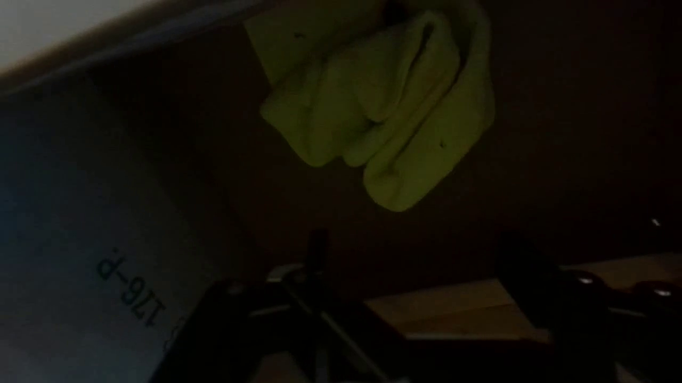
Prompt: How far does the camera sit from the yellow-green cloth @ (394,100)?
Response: 326 mm

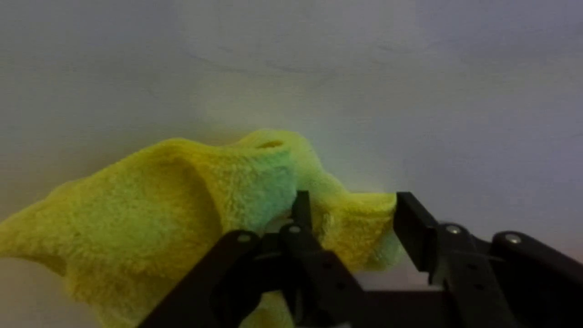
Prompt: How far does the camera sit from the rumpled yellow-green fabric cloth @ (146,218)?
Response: 148 mm

